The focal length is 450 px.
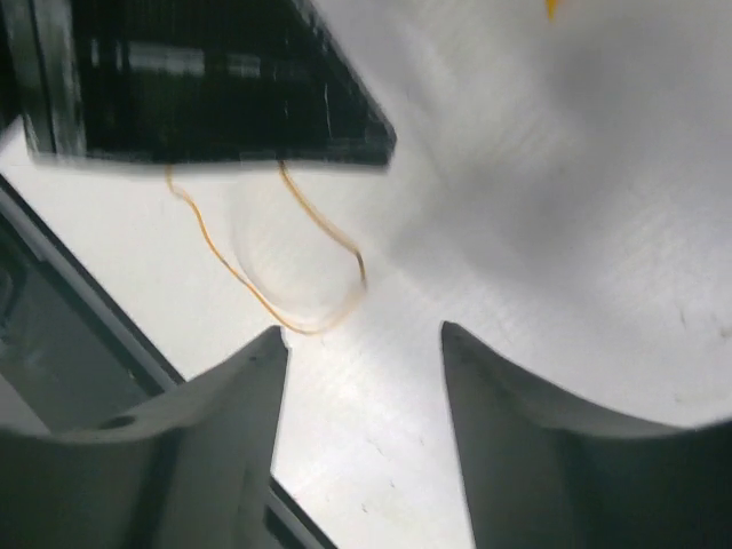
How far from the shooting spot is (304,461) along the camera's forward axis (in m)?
0.254

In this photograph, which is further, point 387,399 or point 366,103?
point 387,399

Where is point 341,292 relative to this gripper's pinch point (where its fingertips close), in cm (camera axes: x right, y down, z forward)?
(-0.9, -1.1, 5.5)

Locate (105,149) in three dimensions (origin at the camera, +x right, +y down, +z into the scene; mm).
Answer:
(-55, -27, 95)

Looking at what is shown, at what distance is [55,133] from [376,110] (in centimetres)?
7.6

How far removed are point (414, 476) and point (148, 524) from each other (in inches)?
7.32

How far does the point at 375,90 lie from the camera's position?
0.168 m

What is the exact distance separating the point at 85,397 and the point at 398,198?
0.281 metres

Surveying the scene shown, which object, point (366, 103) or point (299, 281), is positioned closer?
point (366, 103)

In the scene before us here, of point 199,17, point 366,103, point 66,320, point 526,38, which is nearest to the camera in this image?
point 199,17

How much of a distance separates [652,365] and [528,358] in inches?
1.69

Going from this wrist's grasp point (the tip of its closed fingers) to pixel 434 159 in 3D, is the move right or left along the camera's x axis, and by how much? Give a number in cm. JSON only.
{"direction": "right", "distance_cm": 2.8}

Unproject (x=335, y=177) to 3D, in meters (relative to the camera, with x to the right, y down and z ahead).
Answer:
(-0.012, -0.041, 0.187)

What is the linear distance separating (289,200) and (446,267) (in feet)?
0.246

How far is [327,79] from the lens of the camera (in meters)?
0.113

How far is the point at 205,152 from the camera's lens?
0.106 metres

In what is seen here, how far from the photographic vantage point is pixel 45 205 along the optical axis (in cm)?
27.2

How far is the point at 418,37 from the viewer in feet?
0.512

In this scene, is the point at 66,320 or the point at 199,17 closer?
the point at 199,17

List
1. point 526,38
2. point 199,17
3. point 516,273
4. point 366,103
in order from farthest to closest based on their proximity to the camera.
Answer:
point 516,273 → point 526,38 → point 366,103 → point 199,17

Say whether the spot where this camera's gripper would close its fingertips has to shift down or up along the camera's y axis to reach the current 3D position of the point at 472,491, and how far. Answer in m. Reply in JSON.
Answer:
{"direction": "down", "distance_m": 0.035}

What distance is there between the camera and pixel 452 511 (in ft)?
0.731

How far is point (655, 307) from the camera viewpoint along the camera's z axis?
0.154 m

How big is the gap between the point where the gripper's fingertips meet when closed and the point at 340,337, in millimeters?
66

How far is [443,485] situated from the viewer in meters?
0.219

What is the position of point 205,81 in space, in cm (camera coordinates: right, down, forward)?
(-3.5, -4.3, 9.9)
